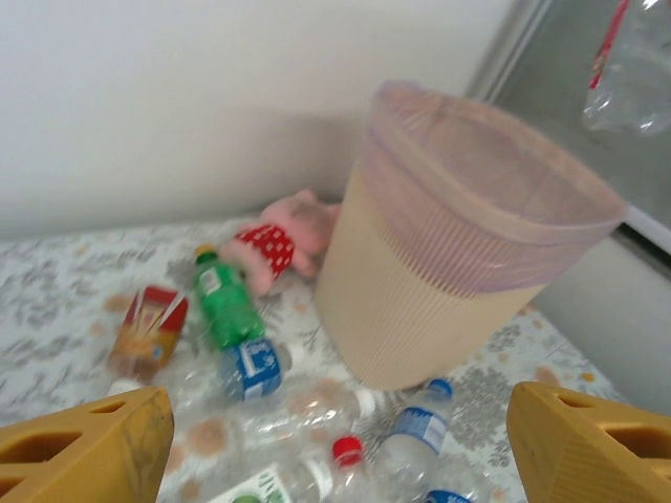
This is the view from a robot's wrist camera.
[request] Tell me the distance from the camera to the green bottle at (x=225, y=299). [centimeters]
[reply] The green bottle at (x=225, y=299) sits about 48.8cm away.
[request] What's the camera's distance to the bin at (x=461, y=241)? [centimeters]
[reply] The bin at (x=461, y=241) sits about 34.7cm away.
[request] Estimate the distance from the camera to the spot at (x=636, y=305). [centimeters]
[reply] The camera is 74.8cm from the spot at (x=636, y=305).
[request] which one closer to camera, the spot at (x=131, y=369) or the spot at (x=445, y=214)?
[reply] Looks like the spot at (x=445, y=214).
